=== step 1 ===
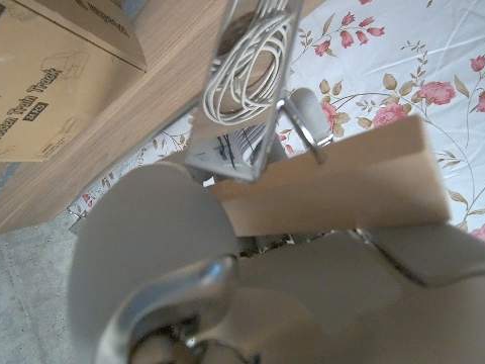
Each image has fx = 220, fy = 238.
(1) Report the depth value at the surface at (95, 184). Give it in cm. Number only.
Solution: 69.0
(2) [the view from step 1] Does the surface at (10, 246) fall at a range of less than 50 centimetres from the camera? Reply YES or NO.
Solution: NO.
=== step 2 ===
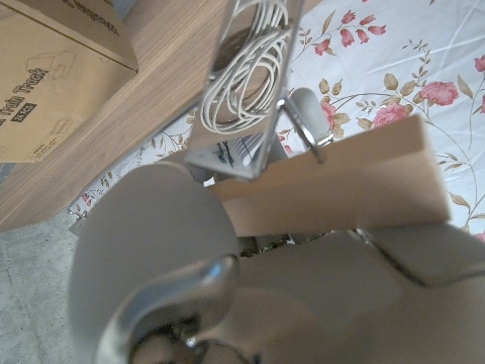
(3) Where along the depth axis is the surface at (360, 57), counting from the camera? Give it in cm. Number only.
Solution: 39.2
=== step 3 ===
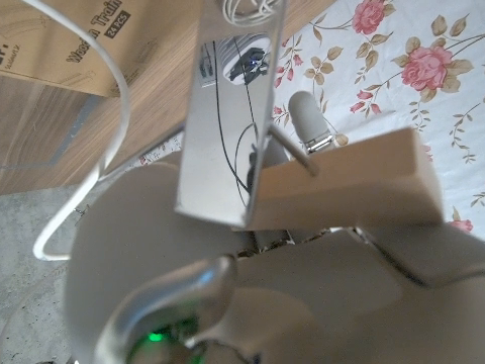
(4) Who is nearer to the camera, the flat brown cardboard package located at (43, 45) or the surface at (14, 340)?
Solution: flat brown cardboard package located at (43, 45)
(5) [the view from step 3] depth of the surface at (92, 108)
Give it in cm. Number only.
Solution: 41.2
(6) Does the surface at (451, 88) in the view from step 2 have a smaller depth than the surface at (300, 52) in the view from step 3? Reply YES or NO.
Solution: YES.
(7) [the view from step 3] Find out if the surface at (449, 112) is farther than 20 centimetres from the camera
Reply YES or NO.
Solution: YES.
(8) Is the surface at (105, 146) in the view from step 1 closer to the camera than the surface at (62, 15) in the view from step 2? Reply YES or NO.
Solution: NO.
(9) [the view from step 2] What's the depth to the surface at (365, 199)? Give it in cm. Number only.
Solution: 7.3
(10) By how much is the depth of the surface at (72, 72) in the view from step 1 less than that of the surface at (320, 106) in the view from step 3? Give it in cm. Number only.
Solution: 25.7
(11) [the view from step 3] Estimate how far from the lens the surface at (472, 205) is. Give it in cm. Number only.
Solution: 35.2
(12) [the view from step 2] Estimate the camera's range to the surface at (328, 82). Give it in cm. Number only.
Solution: 41.5
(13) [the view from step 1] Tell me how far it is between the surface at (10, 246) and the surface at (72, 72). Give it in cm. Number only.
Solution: 83.9
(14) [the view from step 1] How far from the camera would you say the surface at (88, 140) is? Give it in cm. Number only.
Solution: 43.8
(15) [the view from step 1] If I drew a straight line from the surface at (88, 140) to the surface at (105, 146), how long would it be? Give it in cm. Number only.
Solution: 5.5
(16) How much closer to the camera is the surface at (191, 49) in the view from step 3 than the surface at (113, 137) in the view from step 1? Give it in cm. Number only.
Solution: 10.5
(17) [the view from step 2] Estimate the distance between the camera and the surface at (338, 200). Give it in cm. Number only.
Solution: 7.7
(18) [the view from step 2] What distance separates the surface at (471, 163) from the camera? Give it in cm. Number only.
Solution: 35.4
